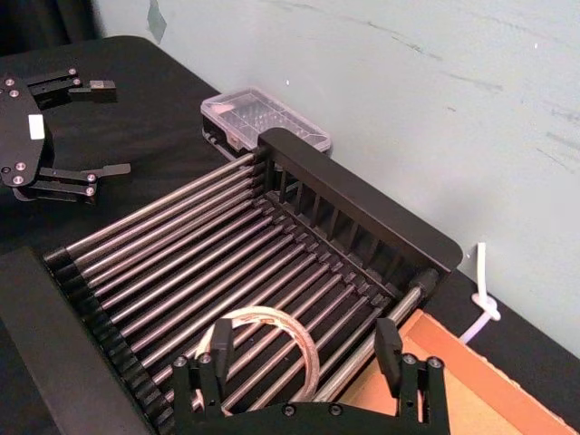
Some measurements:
spatial distance the spot at pixel x=51, y=178 to the spot at pixel x=165, y=333 (cm): 14.1
spatial distance the spot at pixel x=182, y=72 to the spot at pixel x=227, y=97 (cm): 19.8
spatial distance the spot at pixel x=559, y=106 to the spot at pixel x=291, y=55 (cm): 27.9
viewer distance to the spot at pixel x=51, y=178 (cm): 24.0
